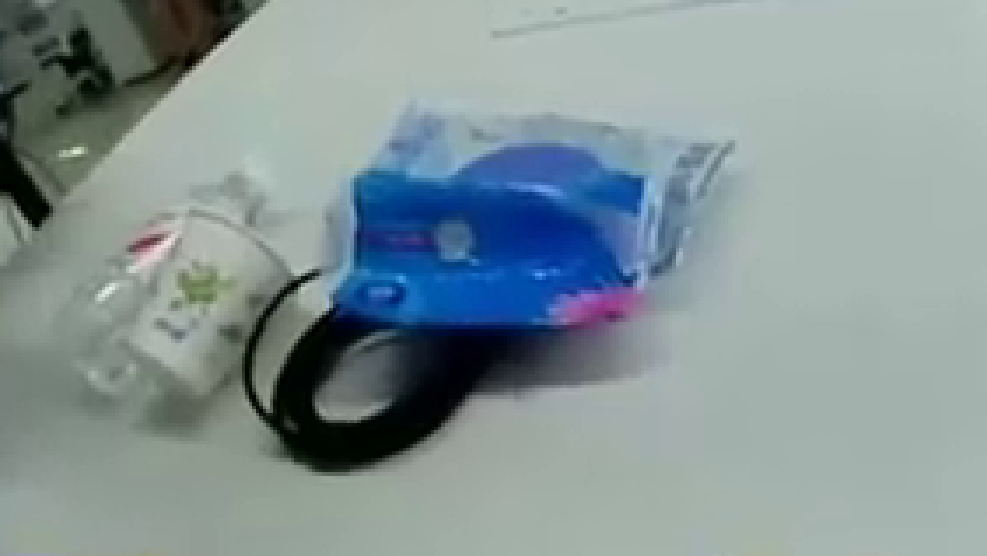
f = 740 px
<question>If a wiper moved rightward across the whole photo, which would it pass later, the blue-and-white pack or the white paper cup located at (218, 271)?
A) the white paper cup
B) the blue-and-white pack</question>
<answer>B</answer>
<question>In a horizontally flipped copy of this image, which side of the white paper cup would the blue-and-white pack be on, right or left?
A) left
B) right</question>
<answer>A</answer>
